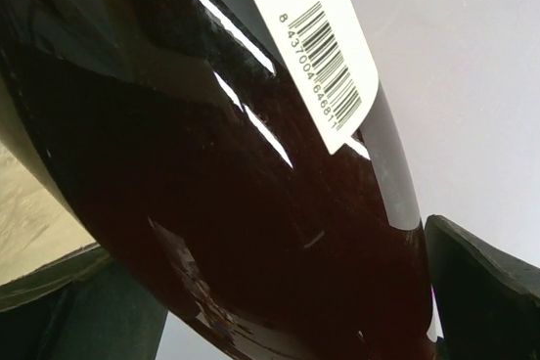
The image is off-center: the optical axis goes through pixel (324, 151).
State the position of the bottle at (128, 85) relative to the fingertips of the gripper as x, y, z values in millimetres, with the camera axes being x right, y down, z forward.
(-23, -35, -84)
